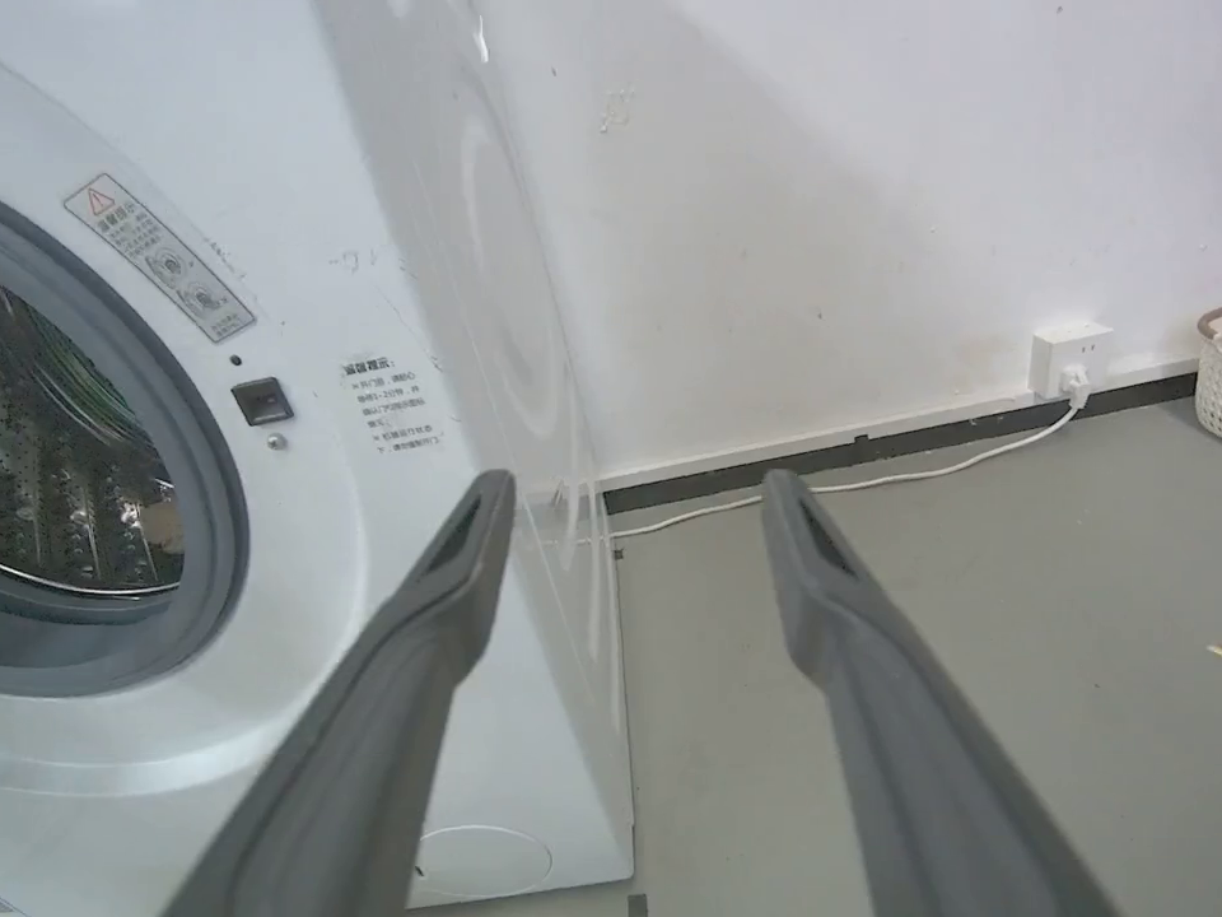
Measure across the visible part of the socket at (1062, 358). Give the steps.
Physical size ~ 10.9 cm
Edges: (1031, 356), (1108, 363)
Apparent size = sqrt((1108 - 1031)**2 + (363 - 356)**2) = 77 px
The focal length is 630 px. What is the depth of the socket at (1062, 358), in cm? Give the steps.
Depth = focal length * physical size / apparent size = 630 * 10.9 / 77 = 89.2 cm
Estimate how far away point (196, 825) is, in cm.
44.4
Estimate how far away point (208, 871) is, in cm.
5.4
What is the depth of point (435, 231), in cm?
30.0
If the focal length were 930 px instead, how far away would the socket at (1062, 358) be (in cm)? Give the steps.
Depth = focal length * physical size / apparent size = 930 * 10.9 / 77 = 131.6 cm
